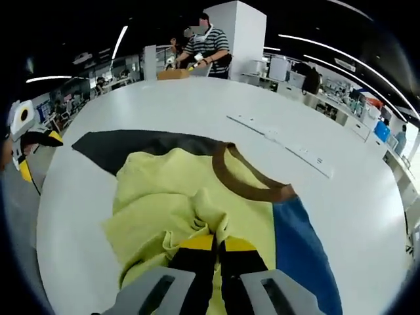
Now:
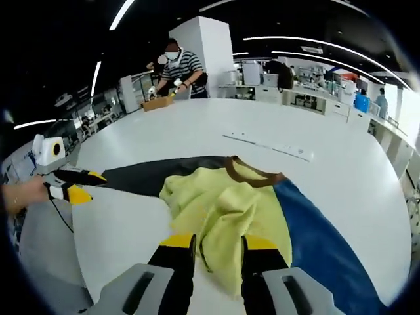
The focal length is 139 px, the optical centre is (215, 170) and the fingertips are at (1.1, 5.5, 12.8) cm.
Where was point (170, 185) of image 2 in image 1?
[129, 164]
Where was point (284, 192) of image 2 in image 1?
[286, 217]
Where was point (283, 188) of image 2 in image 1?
[286, 209]
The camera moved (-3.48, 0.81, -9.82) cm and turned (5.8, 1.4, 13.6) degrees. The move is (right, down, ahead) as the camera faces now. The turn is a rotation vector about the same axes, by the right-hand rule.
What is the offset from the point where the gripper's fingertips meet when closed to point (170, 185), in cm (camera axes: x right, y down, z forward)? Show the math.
In image 1: (129, 164)
Lens distortion: too large to triangulate
Depth by eye: about 26.9 cm
Right of the camera: about -9.1 cm
Down from the camera: about 3.1 cm
Offset = (right, down, depth) - fingertips = (-9.1, 3.1, 26.9) - (1.1, 5.5, 12.8) = (-10.2, -2.4, 14.1) cm
If I closed now, would that point be between the fingertips? no
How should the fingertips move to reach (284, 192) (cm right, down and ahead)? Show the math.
In image 1: (286, 217)
Lens distortion: large, but it mostly cancels out here
Corrected for the turn = (286, 217) rotated by (-5.8, -1.4, -13.6) degrees = (295, 214)
Parallax in y = 214 - 192 = 22 px
Pixels from centre = 214 - 170 = 44 px
Depth = (focal length * move down - pixels from centre * move ahead) / parallax = (139 * 0.81 - 44 * (-9.82)) / 22 = (112.59 - (-432.08)) / 22 = 544.67 / 22 = 24.8 cm
Right of the camera: about 13.5 cm
Down from the camera: about 4.4 cm
Offset = (right, down, depth) - fingertips = (13.5, 4.4, 24.8) - (1.1, 5.5, 12.8) = (12.4, -1.1, 12.0) cm
If I closed now, would that point be between the fingertips? no
